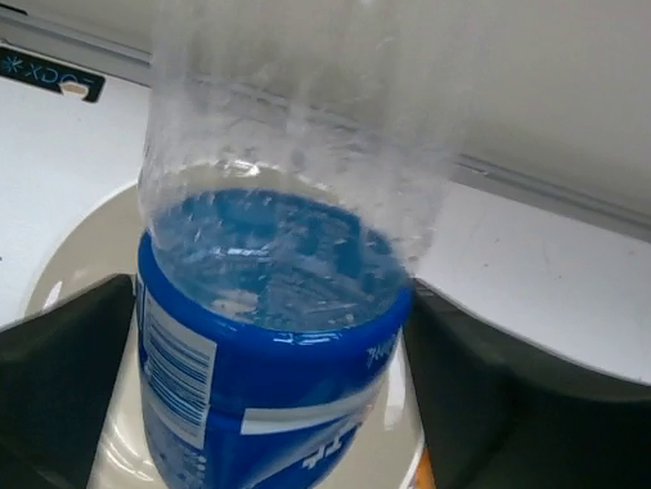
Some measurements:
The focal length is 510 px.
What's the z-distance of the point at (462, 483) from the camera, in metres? ~0.100 metres
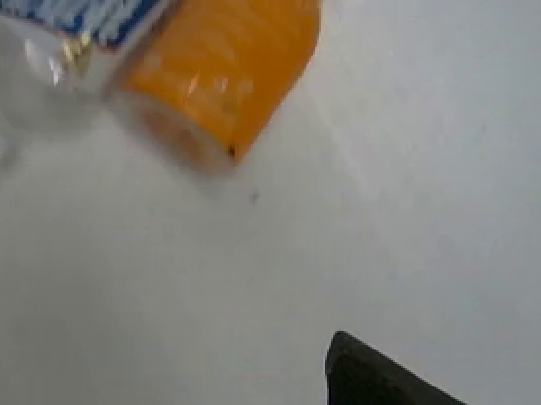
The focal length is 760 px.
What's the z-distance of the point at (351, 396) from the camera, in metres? ~0.131 metres
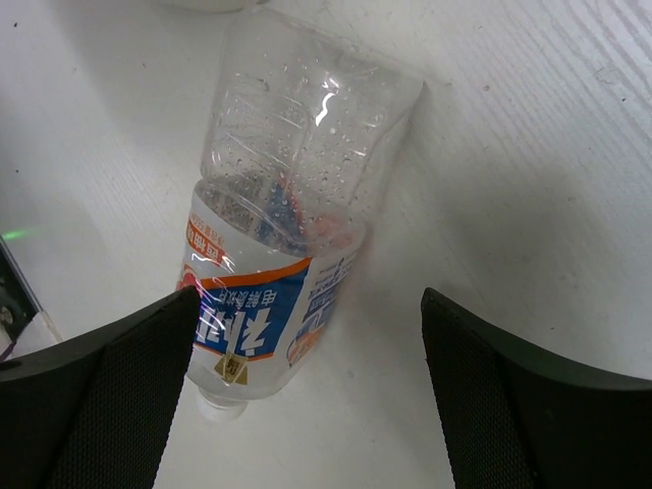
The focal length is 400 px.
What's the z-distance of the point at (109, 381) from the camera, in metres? ~0.088 metres
